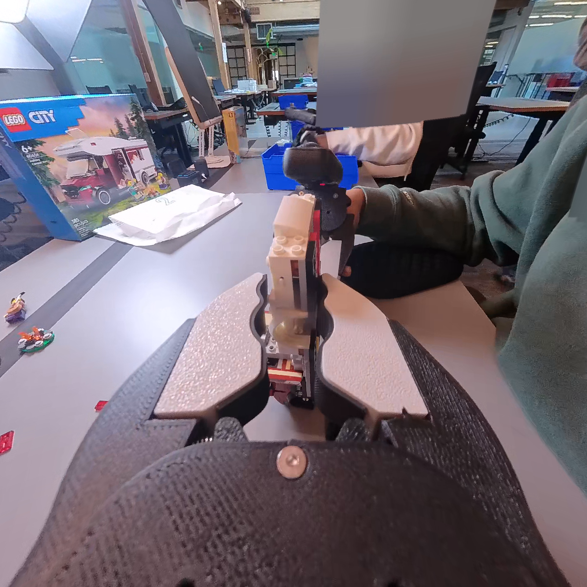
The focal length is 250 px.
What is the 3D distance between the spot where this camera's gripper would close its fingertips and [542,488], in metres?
0.241

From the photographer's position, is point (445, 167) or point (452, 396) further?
point (445, 167)

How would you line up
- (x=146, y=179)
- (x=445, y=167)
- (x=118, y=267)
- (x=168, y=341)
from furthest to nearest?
(x=445, y=167)
(x=146, y=179)
(x=118, y=267)
(x=168, y=341)

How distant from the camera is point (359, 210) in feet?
1.132

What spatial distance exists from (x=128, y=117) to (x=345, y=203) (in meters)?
0.556

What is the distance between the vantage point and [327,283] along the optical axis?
0.118 m

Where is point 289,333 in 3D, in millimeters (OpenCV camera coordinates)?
(-3, 23, 141)

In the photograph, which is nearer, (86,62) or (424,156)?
(424,156)

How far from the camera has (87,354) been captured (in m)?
0.287

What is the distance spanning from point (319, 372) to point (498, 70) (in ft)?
24.579

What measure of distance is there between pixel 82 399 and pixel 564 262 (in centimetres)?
47.4

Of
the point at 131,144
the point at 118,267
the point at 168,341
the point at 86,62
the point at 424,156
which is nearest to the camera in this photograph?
the point at 168,341

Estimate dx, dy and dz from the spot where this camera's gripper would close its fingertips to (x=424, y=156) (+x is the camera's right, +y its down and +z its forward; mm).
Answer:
(513, -530, 822)

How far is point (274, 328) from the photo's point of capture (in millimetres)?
140

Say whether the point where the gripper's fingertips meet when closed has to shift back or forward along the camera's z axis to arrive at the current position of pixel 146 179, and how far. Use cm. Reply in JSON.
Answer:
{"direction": "forward", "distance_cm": 44.7}

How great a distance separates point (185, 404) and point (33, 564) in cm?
3.2

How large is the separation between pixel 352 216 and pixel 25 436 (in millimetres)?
380

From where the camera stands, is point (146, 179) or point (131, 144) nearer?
point (131, 144)

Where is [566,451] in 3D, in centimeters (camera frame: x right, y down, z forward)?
(21.4, 12.4, 19.4)

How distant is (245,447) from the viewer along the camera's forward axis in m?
0.052

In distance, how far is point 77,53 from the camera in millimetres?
3882

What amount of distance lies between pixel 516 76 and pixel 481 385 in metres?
7.102

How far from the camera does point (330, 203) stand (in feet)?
0.929

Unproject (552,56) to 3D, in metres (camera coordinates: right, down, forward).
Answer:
(4.346, -3.967, 4.126)

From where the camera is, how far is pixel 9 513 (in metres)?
0.180

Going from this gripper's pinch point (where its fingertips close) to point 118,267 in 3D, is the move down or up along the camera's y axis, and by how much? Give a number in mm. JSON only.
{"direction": "up", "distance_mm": 36}

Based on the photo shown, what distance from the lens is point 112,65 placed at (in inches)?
159.79
